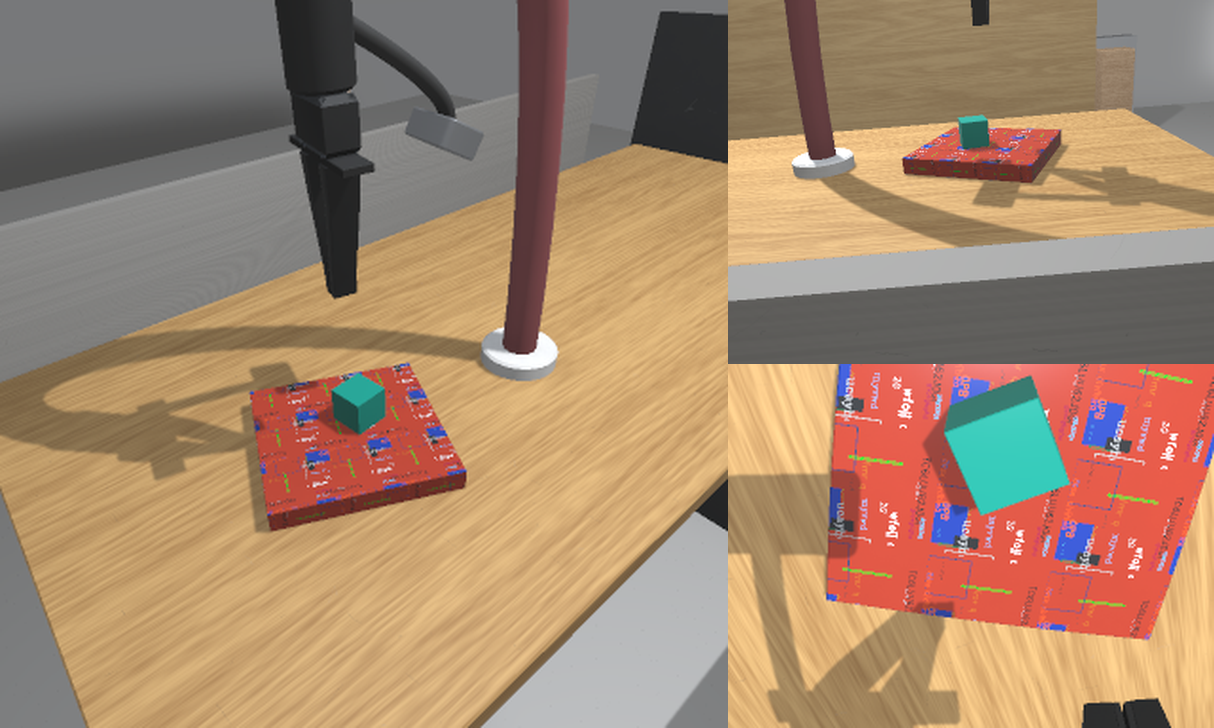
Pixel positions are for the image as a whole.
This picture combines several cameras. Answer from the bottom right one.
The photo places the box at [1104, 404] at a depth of 10.1 in.
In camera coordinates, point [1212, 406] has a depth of 10.0 in.
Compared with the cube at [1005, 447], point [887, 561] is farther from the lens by 2.8 in.
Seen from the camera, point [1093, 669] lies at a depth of 14.3 in.
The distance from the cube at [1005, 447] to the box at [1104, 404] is 2.3 in.
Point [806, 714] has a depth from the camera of 15.3 in.
